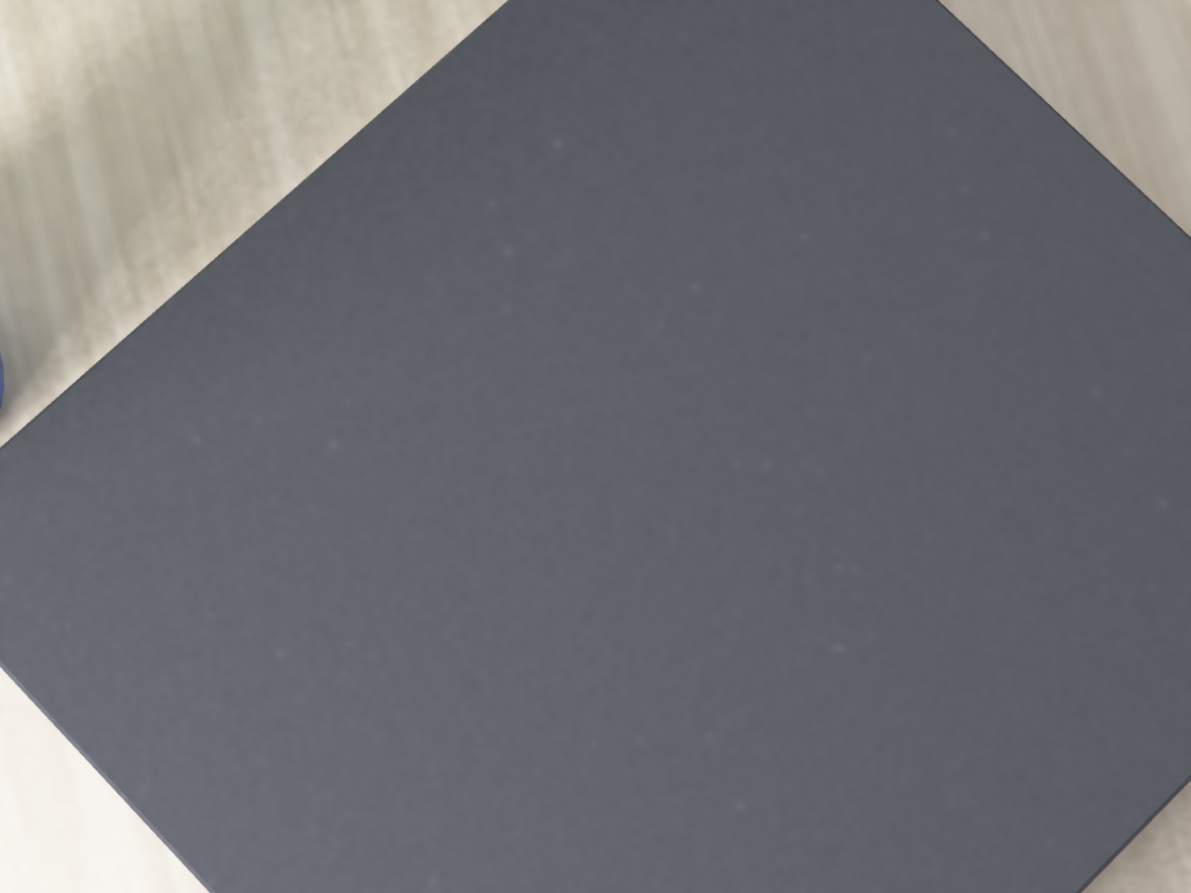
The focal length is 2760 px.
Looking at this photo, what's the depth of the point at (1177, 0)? 0.587 meters
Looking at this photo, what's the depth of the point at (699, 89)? 0.518 meters
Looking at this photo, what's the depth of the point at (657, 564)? 0.494 meters
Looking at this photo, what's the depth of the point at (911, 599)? 0.494 meters
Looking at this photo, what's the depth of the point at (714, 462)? 0.499 meters
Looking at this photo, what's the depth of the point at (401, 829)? 0.481 meters
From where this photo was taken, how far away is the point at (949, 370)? 0.505 meters
